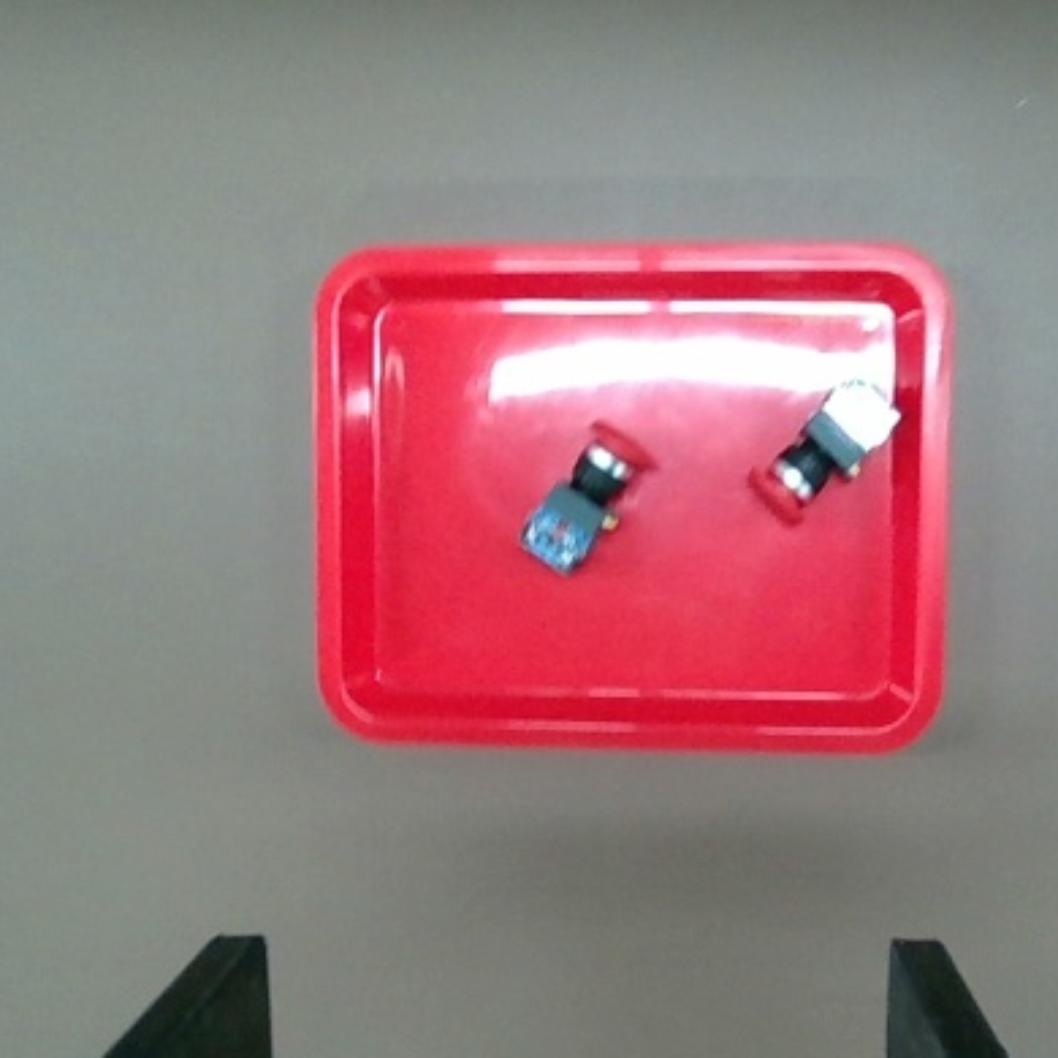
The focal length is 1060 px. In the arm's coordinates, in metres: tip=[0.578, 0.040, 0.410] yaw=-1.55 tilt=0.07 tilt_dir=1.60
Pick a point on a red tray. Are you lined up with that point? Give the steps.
Red tray: pixel (714, 622)
Where the gripper would land: (687, 610)
Error right in the image ~ 0.015 m
Error up in the image ~ -0.007 m
Image right, in the arm's axes = (cos(yaw), sin(yaw)) = (cos(-1.55), sin(-1.55)) = (0.021, -1.000)
Image up, in the arm's axes = (-sin(yaw), cos(yaw)) = (1.000, 0.021)
Move = error right * image right + error up * image up = 0.015 * (0.021, -1.000) + (-0.007) * (1.000, 0.021) = (-0.007, -0.015) m
New position = tip + move = (0.578, 0.040) + (-0.007, -0.015) = (0.571, 0.025) m
Distance to move = sqrt((-0.007)**2 + (-0.015)**2) = 0.017 m
Lined up (within 0.02 m)? 0.017 < 0.02, so yes
